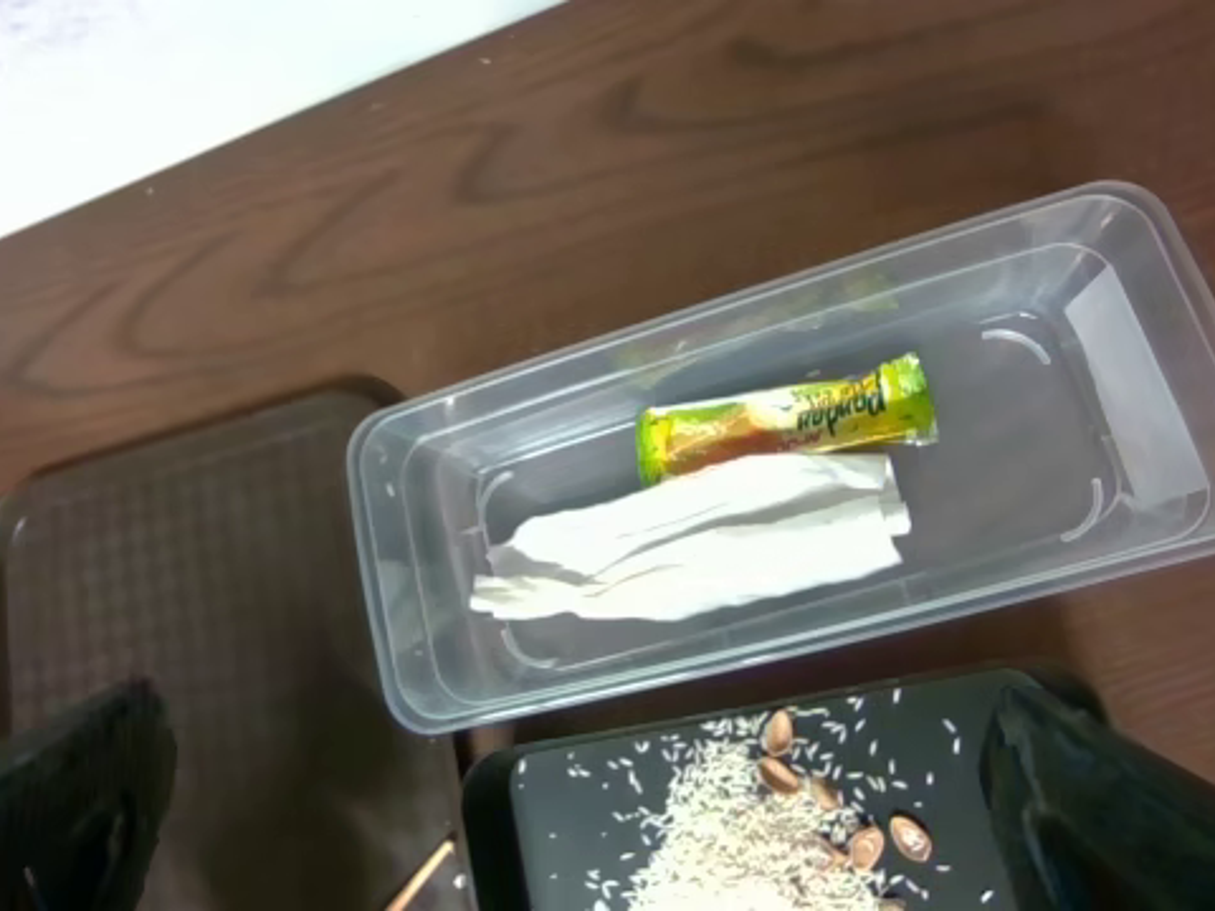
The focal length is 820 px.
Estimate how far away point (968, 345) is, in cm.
37.5
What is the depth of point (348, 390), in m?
0.47
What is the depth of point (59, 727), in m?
0.08
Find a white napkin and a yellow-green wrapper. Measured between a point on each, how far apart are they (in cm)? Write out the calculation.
White napkin: pixel (689, 550), depth ~ 36.8 cm
Yellow-green wrapper: pixel (783, 421), depth ~ 36.8 cm
Gap across the image ~ 7.1 cm
Depth gap = 36.8 - 36.8 = 0.0 cm
Distance = sqrt(gap across the image**2 + depth gap**2) = sqrt(7.1**2 + 0.0**2) = 7.1 cm
